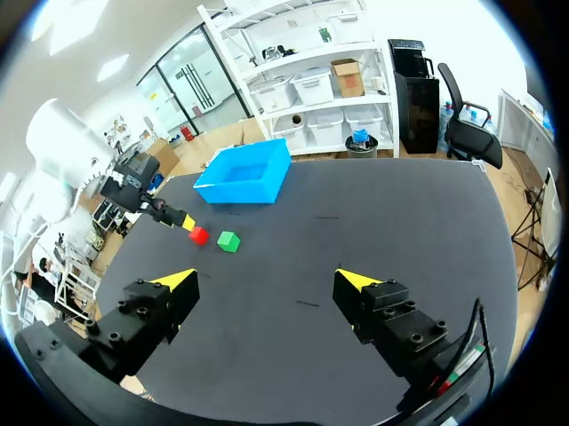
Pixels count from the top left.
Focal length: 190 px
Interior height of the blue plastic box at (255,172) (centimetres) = 6.9 centimetres
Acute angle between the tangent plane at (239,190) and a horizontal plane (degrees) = 89°
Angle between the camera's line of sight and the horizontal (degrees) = 46°
